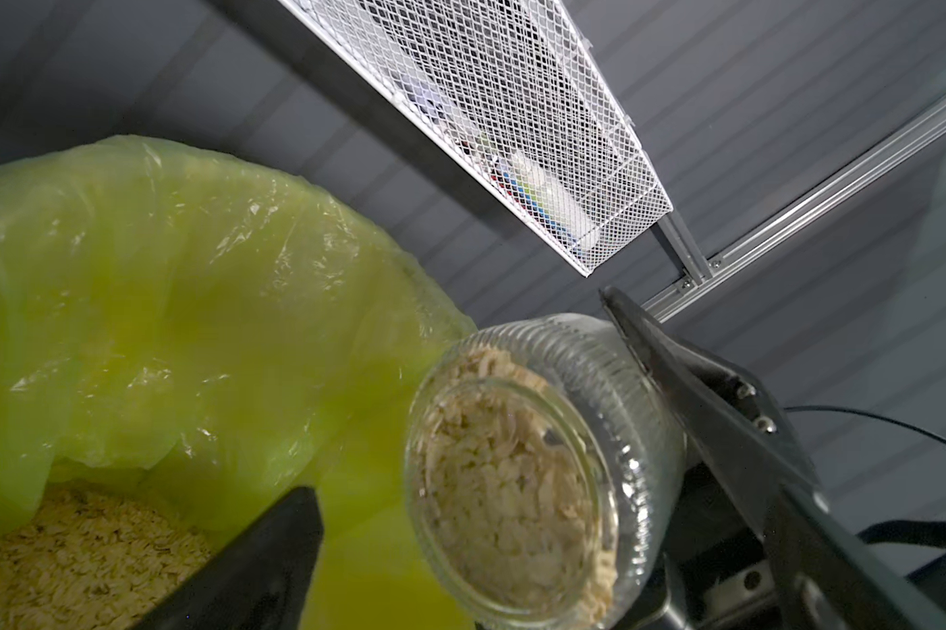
<question>what's the forward distance to the jar at x=637, y=408 from the fingertips along the approach axis
Answer in a sentence.</question>
<answer>Moving straight along its axis, the tool tip reaches the level of the jar at x=637, y=408 after 0.024 m.</answer>
<question>Before approaching the jar at x=637, y=408, how far must I move horizontally and vertically to be lined up? Answer in a sentence.</question>
<answer>To point right at the jar at x=637, y=408, I need to shift 0.025 m to the right and 0.002 m up.</answer>
